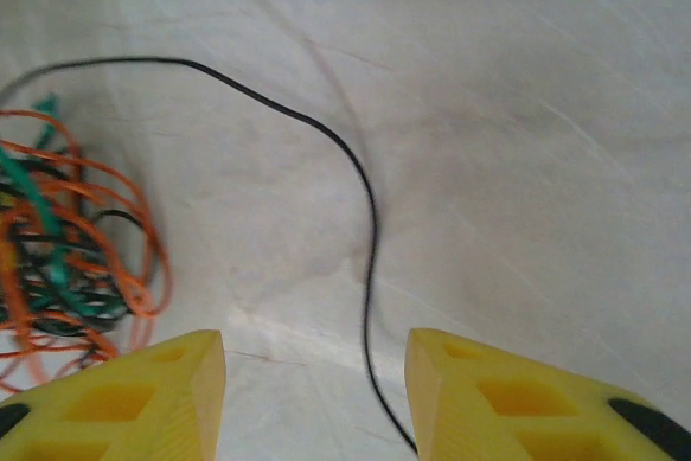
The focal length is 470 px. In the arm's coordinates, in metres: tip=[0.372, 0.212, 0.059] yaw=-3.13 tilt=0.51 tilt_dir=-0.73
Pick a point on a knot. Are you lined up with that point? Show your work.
Knot: pixel (52, 236)
Spot straight below the gripper: (372, 280)
Gap right in the image ≈ -0.094 m
Gap up in the image ≈ 0.012 m
Image right, in the arm's axes = (cos(yaw), sin(yaw)) = (cos(-3.13), sin(-3.13)) = (-1.000, -0.012)
Image up, in the arm's axes = (-sin(yaw), cos(yaw)) = (0.012, -1.000)
Move = gap right · image right + gap up · image up = -0.094 · (-1.000, -0.012) + 0.012 · (0.012, -1.000) = (0.094, -0.011) m
Target = tip + move = (0.372, 0.212) + (0.094, -0.011) = (0.466, 0.201) m
Distance to move = √(0.094² + (-0.011)²) = 0.095 m
Lined up (within 0.02 m)? 0.095 ≥ 0.02, so no
